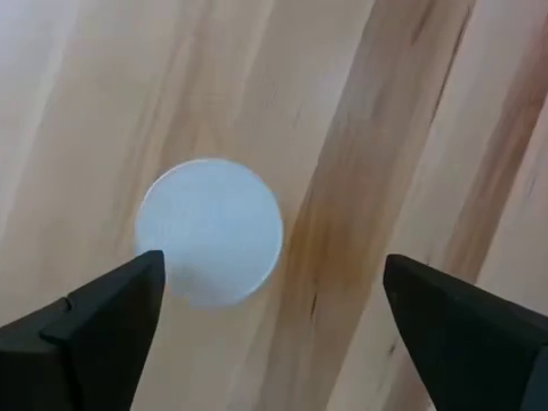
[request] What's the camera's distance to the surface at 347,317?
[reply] Roughly 17.6 centimeters.
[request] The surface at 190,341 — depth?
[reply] I'd say 17.6 centimeters.
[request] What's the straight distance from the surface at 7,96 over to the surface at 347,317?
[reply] 19.8 centimeters
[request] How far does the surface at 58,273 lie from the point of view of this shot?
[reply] Close to 17.4 centimeters.
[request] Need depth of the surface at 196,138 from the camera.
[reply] It's 17.5 centimeters away.
